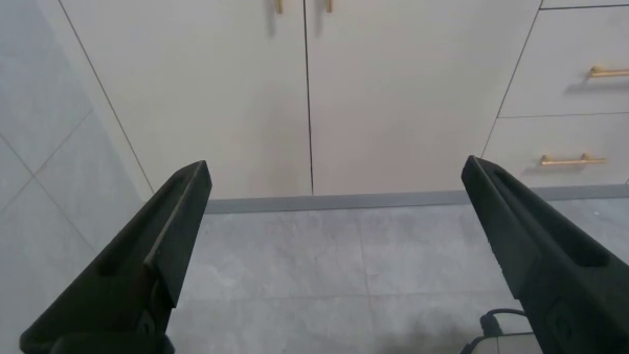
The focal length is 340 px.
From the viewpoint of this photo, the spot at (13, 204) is 0.493 metres away.
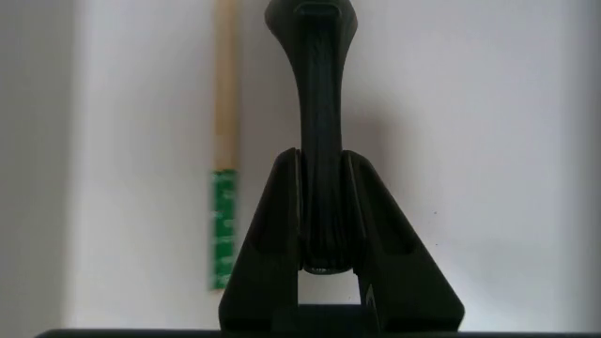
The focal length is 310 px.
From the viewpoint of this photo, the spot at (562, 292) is 0.181 metres away.
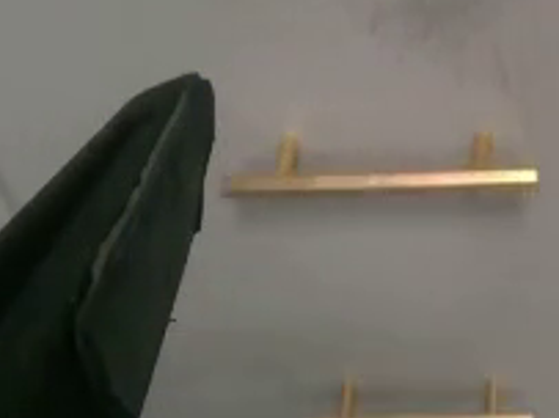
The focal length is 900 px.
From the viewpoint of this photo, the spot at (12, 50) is 0.431 metres away.
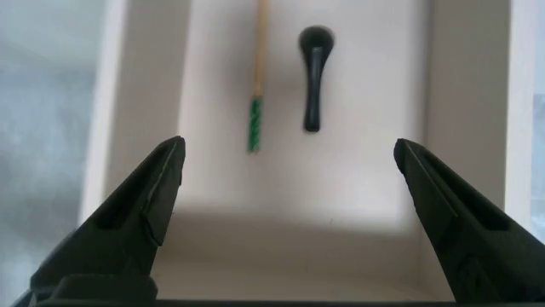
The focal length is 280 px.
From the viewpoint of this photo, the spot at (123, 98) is 0.249 metres away.
